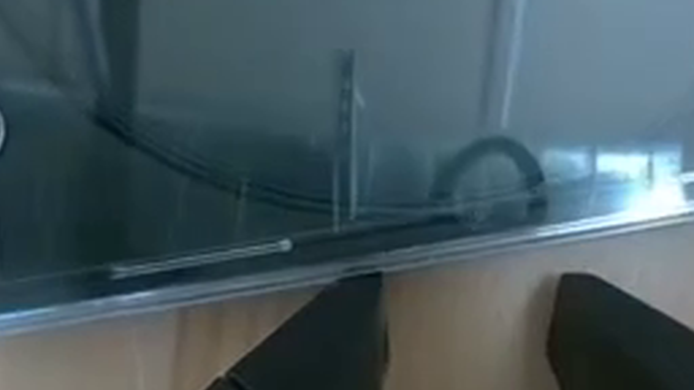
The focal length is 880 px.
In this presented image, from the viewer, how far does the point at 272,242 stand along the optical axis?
100 millimetres

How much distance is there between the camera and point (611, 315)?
90 millimetres

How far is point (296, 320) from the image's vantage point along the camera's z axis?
3.53 inches

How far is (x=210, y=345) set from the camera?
0.10 m

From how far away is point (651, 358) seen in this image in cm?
7.9

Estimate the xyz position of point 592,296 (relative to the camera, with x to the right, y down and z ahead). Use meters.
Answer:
(0.027, 0.011, 0.095)

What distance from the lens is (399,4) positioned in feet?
0.34

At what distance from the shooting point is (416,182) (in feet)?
0.33

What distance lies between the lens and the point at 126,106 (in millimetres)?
103

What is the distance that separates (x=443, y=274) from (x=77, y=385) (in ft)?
0.14

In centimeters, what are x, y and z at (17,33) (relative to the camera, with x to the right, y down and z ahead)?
(-3.8, -1.9, 10.4)

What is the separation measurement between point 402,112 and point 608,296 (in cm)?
3.1

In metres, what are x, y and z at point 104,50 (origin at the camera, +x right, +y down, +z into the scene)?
(-0.028, -0.017, 0.103)

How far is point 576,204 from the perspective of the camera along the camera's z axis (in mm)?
98

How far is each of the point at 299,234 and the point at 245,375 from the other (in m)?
0.03

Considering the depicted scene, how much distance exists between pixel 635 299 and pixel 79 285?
6.1 cm

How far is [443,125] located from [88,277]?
4.3 centimetres

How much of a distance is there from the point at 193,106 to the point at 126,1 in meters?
0.01
